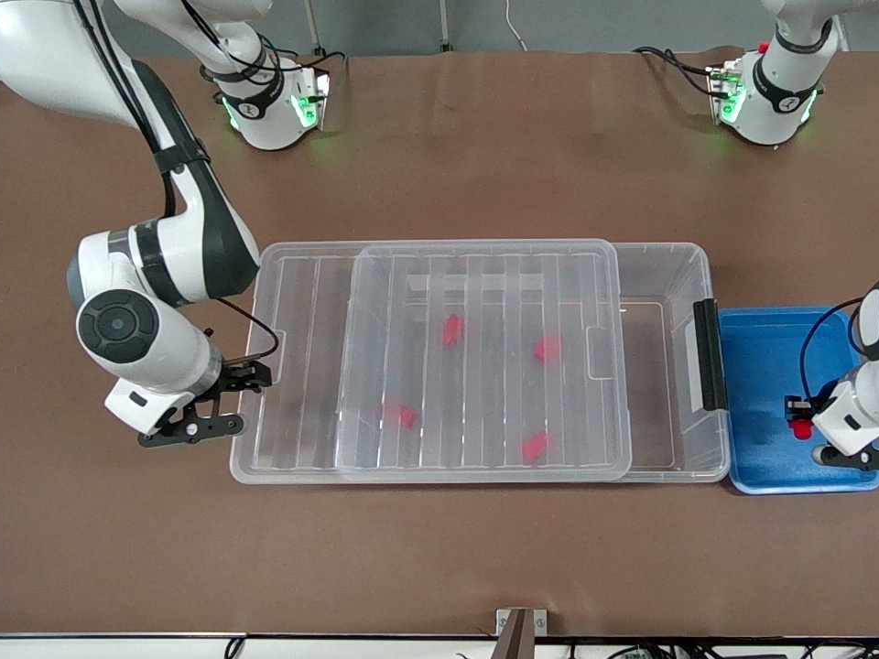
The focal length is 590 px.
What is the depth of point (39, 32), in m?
0.563
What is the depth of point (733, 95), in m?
1.272
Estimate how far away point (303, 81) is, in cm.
134.0
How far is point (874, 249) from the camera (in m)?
1.201
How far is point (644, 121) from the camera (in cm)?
132.0
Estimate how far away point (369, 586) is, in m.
0.992
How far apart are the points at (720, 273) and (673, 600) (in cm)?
61.8
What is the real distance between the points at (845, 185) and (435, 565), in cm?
112.4
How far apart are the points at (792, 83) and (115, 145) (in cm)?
143.1
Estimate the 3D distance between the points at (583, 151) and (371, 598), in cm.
97.1
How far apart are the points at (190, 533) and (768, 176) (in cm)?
131.9
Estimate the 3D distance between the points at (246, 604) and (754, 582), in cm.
84.6
